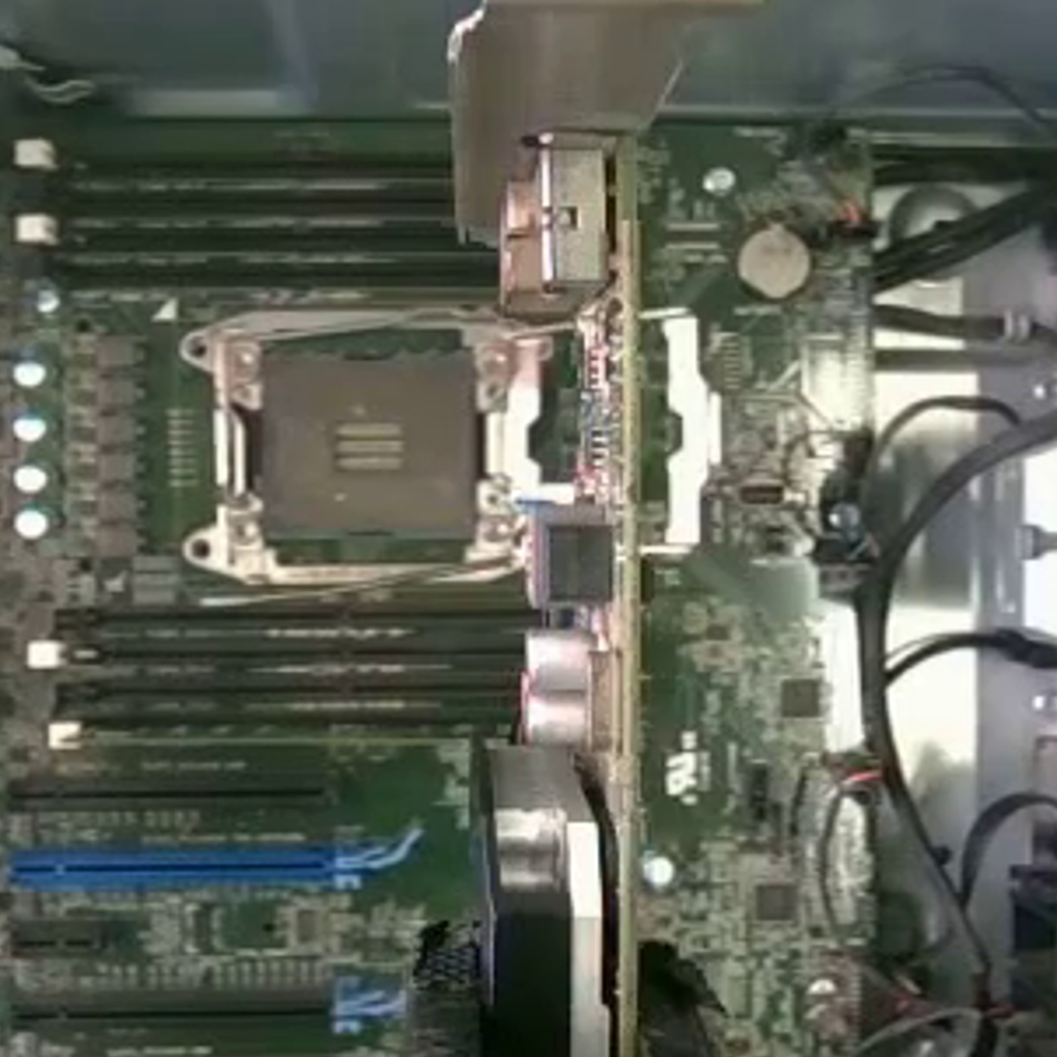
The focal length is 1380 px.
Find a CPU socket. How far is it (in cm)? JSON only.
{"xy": [376, 453], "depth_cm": 38.4}
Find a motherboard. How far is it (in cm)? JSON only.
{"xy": [260, 519], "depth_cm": 38.4}
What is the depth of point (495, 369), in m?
0.382
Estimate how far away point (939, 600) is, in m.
0.405
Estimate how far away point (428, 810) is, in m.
0.389
